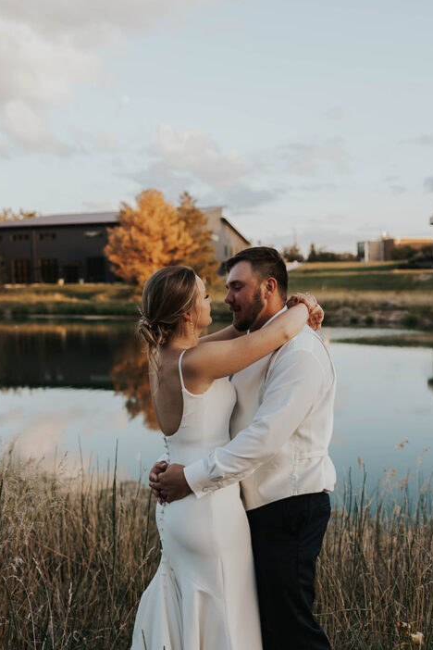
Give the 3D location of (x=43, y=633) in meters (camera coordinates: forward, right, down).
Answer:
(3.71, -0.92, 1.64)

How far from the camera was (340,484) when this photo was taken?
8.44m

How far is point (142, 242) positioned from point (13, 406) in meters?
27.5

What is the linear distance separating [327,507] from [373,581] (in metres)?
1.23

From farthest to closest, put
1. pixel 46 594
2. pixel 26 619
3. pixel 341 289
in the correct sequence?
pixel 341 289, pixel 46 594, pixel 26 619

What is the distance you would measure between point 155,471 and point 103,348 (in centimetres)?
2676

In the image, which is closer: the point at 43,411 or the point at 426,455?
the point at 426,455

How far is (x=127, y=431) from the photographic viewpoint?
14034 mm

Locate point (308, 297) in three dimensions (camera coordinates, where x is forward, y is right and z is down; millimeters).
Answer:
(3054, 398, -117)

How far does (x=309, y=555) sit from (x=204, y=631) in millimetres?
509

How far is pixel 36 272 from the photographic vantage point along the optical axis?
2449 inches

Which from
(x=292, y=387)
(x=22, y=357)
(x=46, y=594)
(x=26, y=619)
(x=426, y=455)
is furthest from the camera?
(x=22, y=357)

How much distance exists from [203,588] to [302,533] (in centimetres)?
45

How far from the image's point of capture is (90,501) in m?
6.01

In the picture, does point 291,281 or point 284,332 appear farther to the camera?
point 291,281

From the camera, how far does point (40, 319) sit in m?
43.9

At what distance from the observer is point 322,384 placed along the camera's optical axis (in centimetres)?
282

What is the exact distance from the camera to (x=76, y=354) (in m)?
27.6

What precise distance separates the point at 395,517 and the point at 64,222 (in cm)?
5944

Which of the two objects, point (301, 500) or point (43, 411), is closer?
point (301, 500)

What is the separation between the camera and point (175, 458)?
2836mm

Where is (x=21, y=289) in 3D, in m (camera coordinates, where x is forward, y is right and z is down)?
(55.62, -14.96, -2.69)

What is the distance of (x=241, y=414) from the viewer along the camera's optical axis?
296cm
